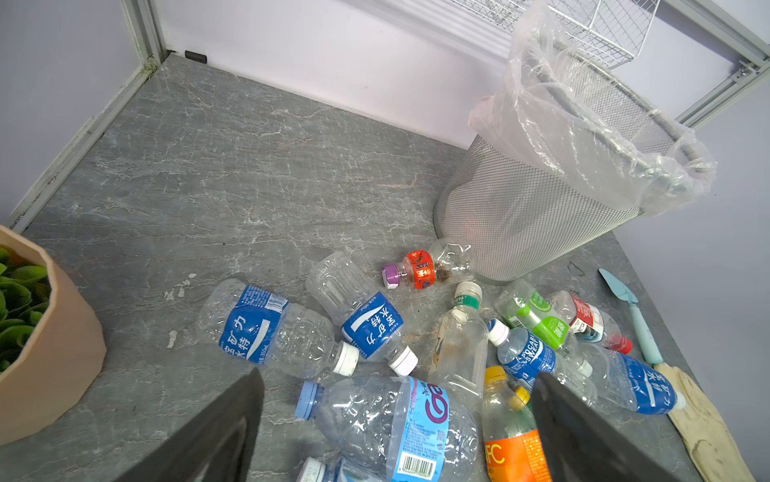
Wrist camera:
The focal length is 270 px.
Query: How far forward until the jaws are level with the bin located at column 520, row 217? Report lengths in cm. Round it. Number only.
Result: 28
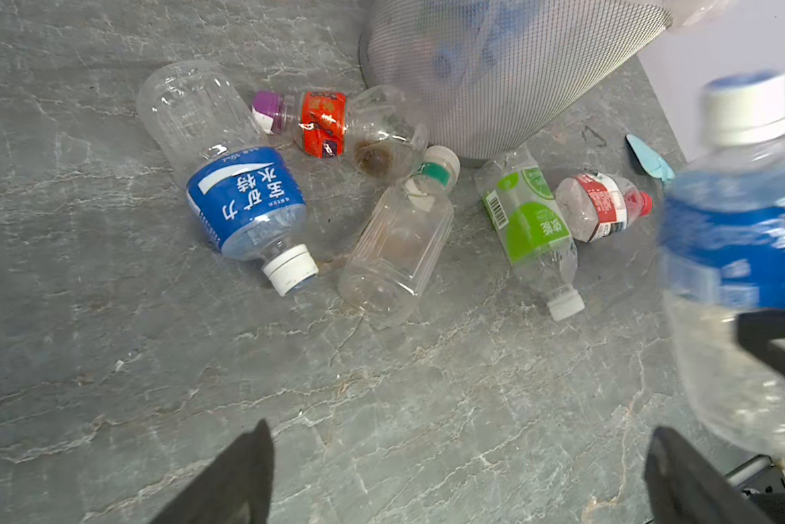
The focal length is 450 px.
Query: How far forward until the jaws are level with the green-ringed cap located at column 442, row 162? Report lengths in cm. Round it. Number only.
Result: 33
